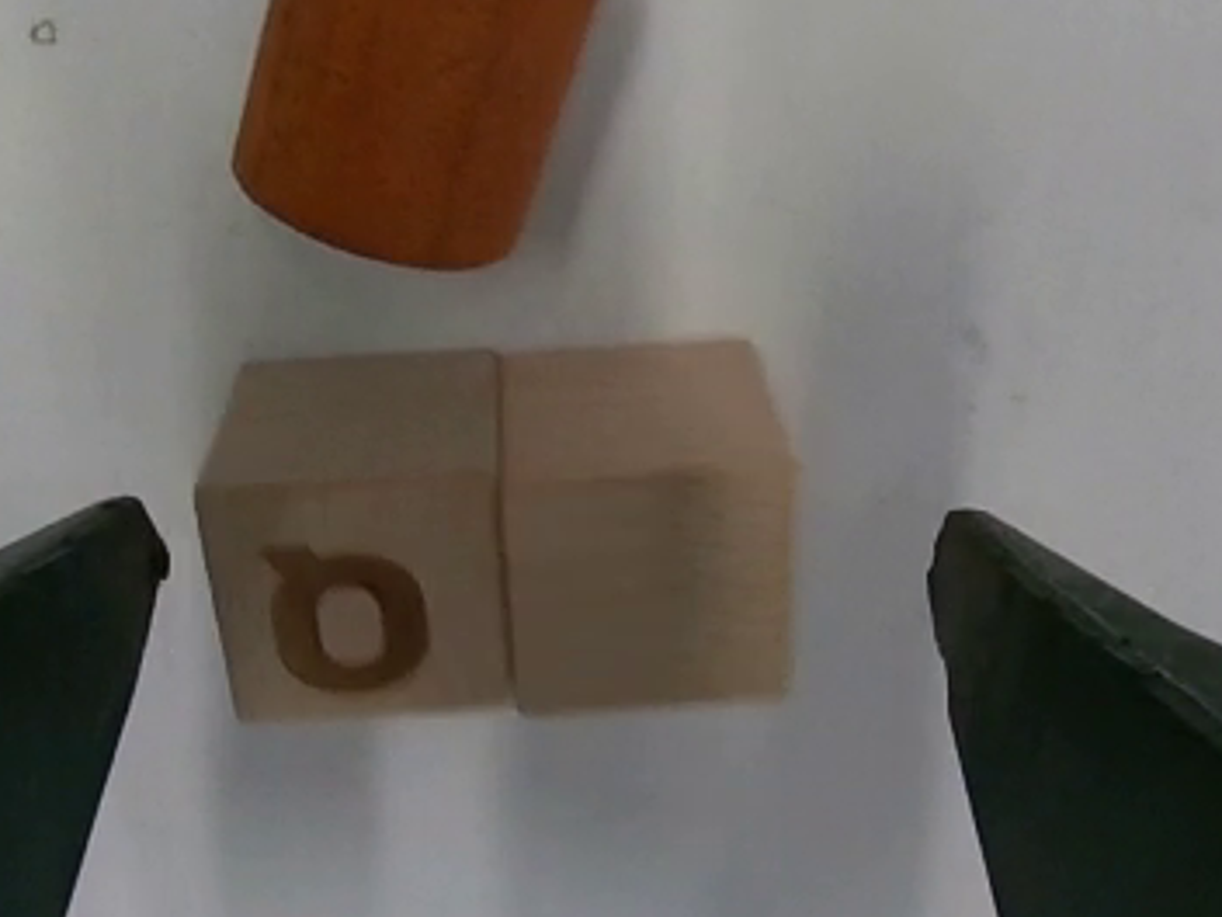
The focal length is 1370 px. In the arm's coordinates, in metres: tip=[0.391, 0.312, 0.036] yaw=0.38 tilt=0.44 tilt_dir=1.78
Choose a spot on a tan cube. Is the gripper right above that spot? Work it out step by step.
Tan cube: pixel (647, 456)
Spot straight below the gripper: (538, 533)
Gap right in the picture ≈ 0.011 m
Gap up in the picture ≈ 0.014 m
Picture right, in the arm's axes = (cos(yaw), sin(yaw)) = (cos(0.38), sin(0.38)) = (0.929, 0.371)
Picture up, in the arm's axes = (-sin(yaw), cos(yaw)) = (-0.371, 0.929)
Move = gap right × picture right + gap up × picture up = 0.011 × (0.929, 0.371) + 0.014 × (-0.371, 0.929) = (0.005, 0.017) m
New position = tip + move = (0.391, 0.312) + (0.005, 0.017) = (0.396, 0.329) m
Length of the move = √(0.005² + 0.017²) = 0.018 m
Lined up (within 0.02 m)? 0.018 < 0.02, so yes
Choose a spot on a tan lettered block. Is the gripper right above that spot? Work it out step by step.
Tan lettered block: pixel (345, 491)
Spot straight below the gripper: (538, 533)
Gap right in the picture ≈ -0.019 m
Gap up in the picture ≈ 0.012 m
Picture right, in the arm's axes = (cos(yaw), sin(yaw)) = (cos(0.38), sin(0.38)) = (0.929, 0.371)
Picture up, in the arm's axes = (-sin(yaw), cos(yaw)) = (-0.371, 0.929)
Move = gap right × picture right + gap up × picture up = -0.019 × (0.929, 0.371) + 0.012 × (-0.371, 0.929) = (-0.022, 0.004) m
New position = tip + move = (0.391, 0.312) + (-0.022, 0.004) = (0.369, 0.316) m
Length of the move = √((-0.022)² + 0.004²) = 0.022 m
Lined up (within 0.02 m)? 0.022 ≥ 0.02, so no
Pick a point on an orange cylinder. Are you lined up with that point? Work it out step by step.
Orange cylinder: pixel (432, 15)
Spot straight below the gripper: (538, 533)
Gap right in the picture ≈ -0.008 m
Gap up in the picture ≈ 0.058 m
Picture right, in the arm's axes = (cos(yaw), sin(yaw)) = (cos(0.38), sin(0.38)) = (0.929, 0.371)
Picture up, in the arm's axes = (-sin(yaw), cos(yaw)) = (-0.371, 0.929)
Move = gap right × picture right + gap up × picture up = -0.008 × (0.929, 0.371) + 0.058 × (-0.371, 0.929) = (-0.029, 0.051) m
New position = tip + move = (0.391, 0.312) + (-0.029, 0.051) = (0.362, 0.363) m
Length of the move = √((-0.029)² + 0.051²) = 0.059 m
Lined up (within 0.02 m)? 0.059 ≥ 0.02, so no
